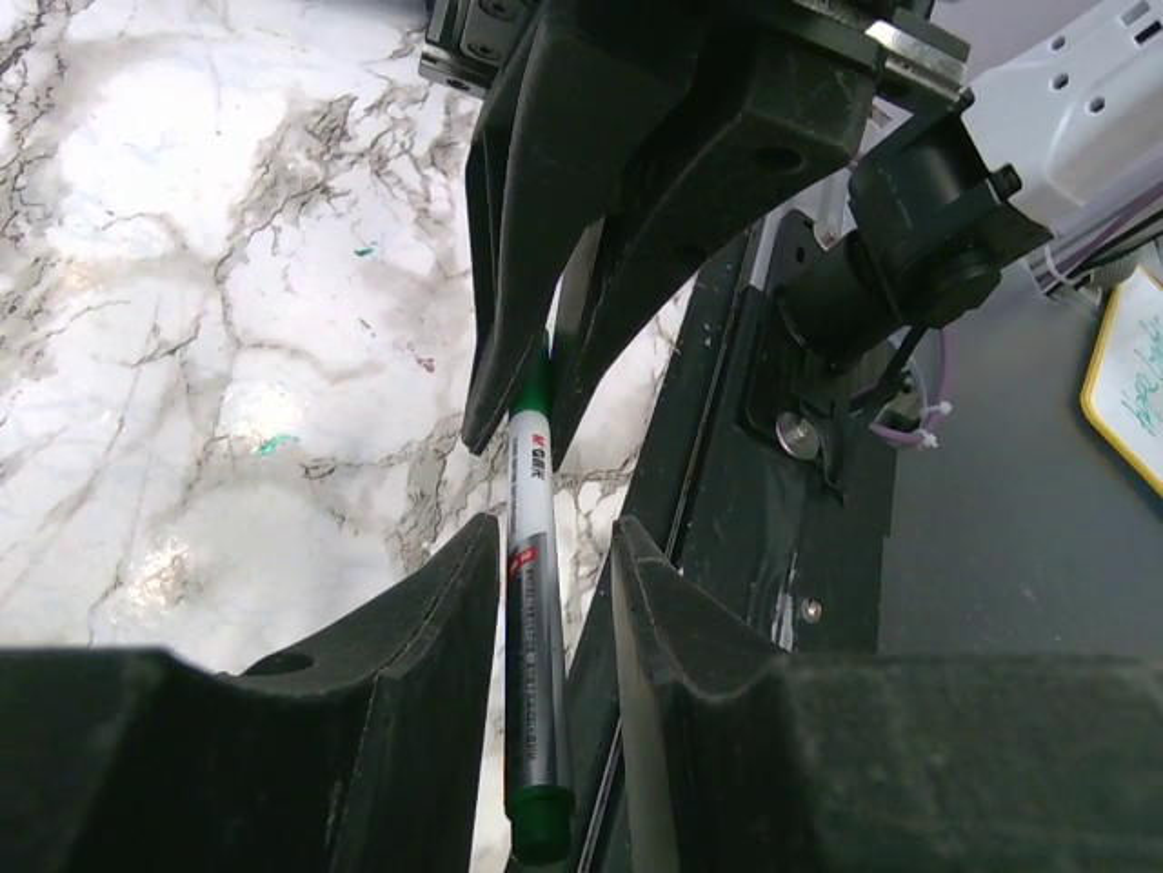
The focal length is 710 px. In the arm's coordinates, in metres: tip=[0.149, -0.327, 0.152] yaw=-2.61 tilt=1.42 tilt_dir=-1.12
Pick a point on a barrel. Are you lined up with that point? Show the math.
Barrel: pixel (531, 619)
Spot straight below the gripper: (555, 534)
Error right in the picture: about -0.007 m
Error up in the picture: about -0.020 m
Picture right, in the arm's axes = (cos(yaw), sin(yaw)) = (cos(-2.61), sin(-2.61)) = (-0.862, -0.507)
Picture up, in the arm's axes = (-sin(yaw), cos(yaw)) = (0.507, -0.862)
Move = error right * picture right + error up * picture up = -0.007 * (-0.862, -0.507) + (-0.020) * (0.507, -0.862) = (-0.004, 0.021) m
Target = tip + move = (0.149, -0.327) + (-0.004, 0.021) = (0.145, -0.306) m
Distance to move = sqrt((-0.004)^2 + 0.021^2) = 0.021 m
Lined up (within 0.02 m)? 0.021 >= 0.02, so no
